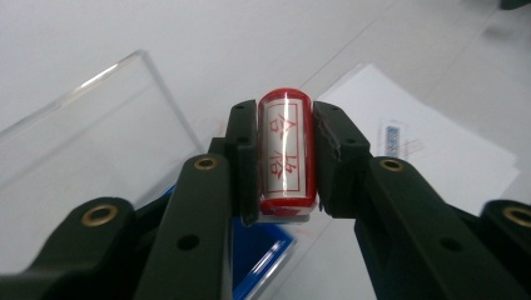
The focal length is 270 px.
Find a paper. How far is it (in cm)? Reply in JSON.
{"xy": [463, 165], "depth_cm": 22.1}
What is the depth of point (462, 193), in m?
0.210
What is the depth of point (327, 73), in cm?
25.9
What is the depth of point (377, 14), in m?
0.302
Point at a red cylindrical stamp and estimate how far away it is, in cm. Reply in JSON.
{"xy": [284, 106], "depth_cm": 10.6}
